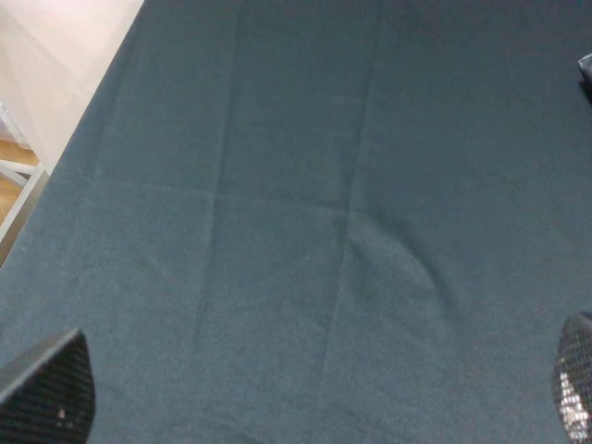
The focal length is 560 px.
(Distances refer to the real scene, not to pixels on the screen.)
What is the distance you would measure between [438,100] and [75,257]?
304 mm

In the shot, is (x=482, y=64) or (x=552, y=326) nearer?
(x=552, y=326)

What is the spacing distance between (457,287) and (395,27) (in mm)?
259

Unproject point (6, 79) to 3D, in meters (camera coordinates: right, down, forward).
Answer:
(-0.406, -0.202, 0.781)

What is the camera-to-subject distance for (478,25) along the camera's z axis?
514mm

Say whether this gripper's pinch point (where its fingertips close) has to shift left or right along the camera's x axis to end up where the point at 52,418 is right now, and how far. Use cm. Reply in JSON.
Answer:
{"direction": "left", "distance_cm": 4.3}

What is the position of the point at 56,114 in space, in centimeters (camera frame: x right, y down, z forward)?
(-35.4, -16.1, 82.1)

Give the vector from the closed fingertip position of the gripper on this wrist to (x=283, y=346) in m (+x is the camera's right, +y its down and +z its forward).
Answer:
(-0.014, 0.045, 0.224)

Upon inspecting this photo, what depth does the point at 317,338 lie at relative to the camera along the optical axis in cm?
35.2

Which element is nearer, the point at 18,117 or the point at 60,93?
the point at 60,93

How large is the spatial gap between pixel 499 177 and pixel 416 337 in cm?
14.8

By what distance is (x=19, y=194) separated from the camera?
100.8 centimetres

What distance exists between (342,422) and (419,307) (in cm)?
8.9

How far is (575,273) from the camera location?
0.383 meters

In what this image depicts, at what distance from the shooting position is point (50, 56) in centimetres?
72.5

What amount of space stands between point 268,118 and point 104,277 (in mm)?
175

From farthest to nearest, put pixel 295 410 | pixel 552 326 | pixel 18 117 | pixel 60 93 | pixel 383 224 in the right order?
pixel 18 117 → pixel 60 93 → pixel 383 224 → pixel 552 326 → pixel 295 410

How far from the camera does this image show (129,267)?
0.373 metres

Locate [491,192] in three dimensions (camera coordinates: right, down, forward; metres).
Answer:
(0.140, -0.024, 0.415)

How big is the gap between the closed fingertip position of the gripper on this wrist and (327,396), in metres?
0.221

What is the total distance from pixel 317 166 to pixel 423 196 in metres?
0.081

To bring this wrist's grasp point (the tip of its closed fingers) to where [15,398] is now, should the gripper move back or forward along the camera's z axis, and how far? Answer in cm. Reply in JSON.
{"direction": "back", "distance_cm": 3.8}

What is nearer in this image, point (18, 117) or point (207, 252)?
point (207, 252)

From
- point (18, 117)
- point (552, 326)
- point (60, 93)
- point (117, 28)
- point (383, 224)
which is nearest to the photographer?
point (552, 326)

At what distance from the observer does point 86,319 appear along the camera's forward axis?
1.158ft

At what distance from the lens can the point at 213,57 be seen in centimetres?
47.9

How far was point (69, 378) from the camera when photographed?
98 millimetres
